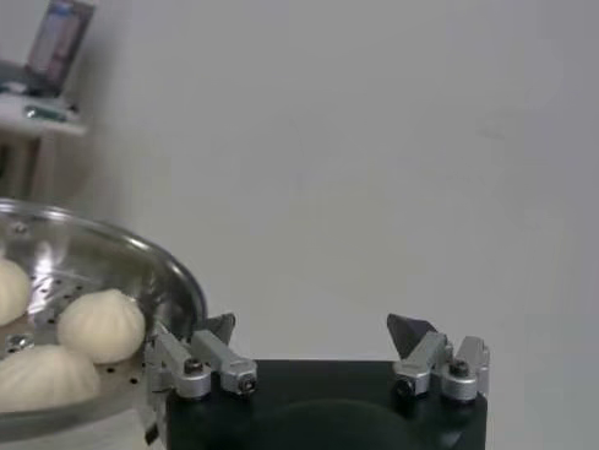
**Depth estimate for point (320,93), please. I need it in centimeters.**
56.1

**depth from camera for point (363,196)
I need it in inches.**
19.6

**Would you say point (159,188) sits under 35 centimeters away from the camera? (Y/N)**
N

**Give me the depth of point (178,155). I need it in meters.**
0.810

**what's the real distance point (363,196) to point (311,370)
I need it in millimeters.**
357

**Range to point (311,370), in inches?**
6.3

